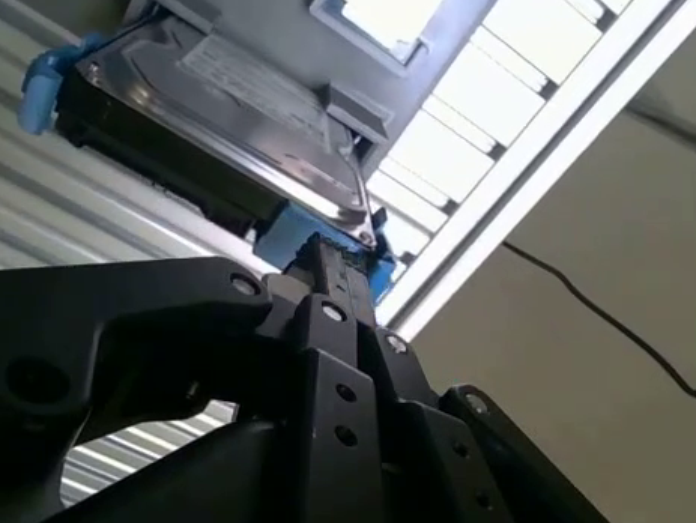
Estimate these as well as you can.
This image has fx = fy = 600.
distance camera the point at 77,193
(in mm) Tell me briefly.

The point at 77,193 appears at a camera distance of 342 millimetres.

distance camera the point at 148,151
(in mm) Tell me briefly.

The point at 148,151 appears at a camera distance of 166 millimetres.

distance camera the point at 51,302
(in mm) Tell me briefly.

The point at 51,302 appears at a camera distance of 81 millimetres.

distance camera the point at 158,68
(in mm) Tell me briefly.

The point at 158,68 appears at a camera distance of 187 millimetres.

distance camera the point at 627,499
(in mm) Tell me briefly.

The point at 627,499 appears at a camera distance of 1453 millimetres.

distance camera the point at 498,102
(in mm) Tell me briefly.

The point at 498,102 appears at a camera distance of 330 millimetres.

